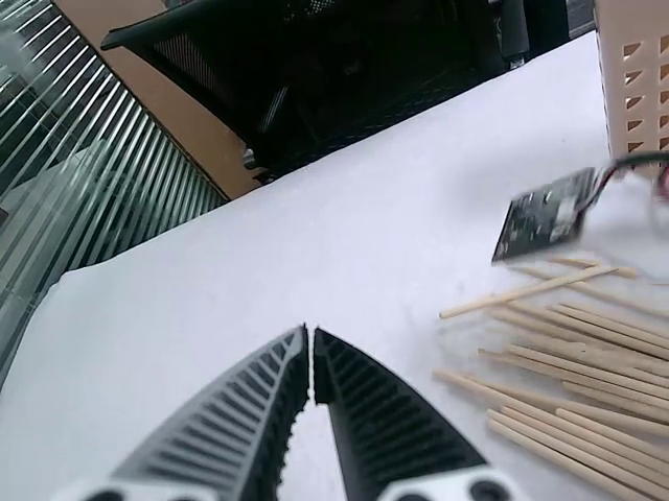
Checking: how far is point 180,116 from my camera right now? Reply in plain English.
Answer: Looks like 94.0 cm.
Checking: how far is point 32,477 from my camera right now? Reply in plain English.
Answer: Looks like 41.2 cm.
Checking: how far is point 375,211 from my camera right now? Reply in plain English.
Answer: Looks like 42.1 cm.
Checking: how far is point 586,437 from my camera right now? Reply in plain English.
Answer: Looks like 23.3 cm.
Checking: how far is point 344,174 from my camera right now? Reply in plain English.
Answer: Looks like 47.8 cm.
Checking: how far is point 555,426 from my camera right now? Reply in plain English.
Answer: Looks like 24.2 cm.
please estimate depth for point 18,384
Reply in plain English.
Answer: Maybe 52.1 cm.
